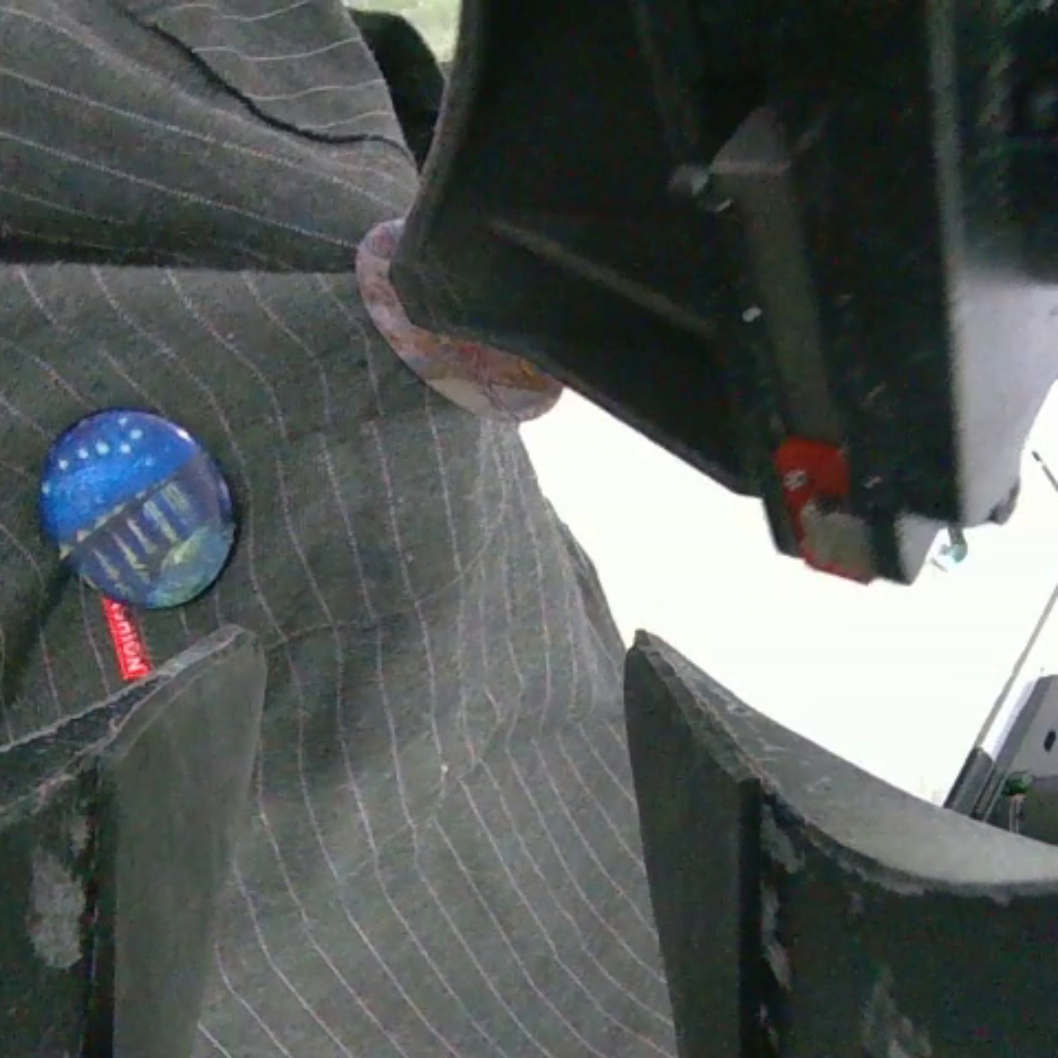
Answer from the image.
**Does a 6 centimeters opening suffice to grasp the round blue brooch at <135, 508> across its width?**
yes

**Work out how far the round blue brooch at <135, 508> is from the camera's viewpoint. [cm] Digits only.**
19.5

